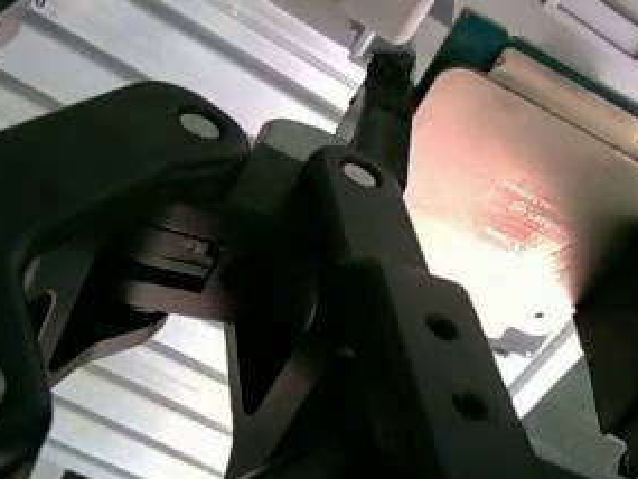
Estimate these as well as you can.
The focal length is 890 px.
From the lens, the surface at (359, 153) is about 0.114 m away.
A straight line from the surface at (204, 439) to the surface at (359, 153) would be 0.529 m long.
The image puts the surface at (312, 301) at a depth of 0.102 m.
